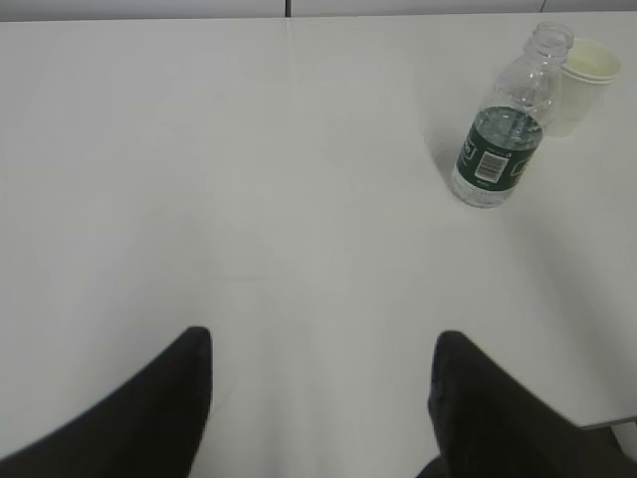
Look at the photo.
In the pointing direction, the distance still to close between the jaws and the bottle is 30 centimetres.
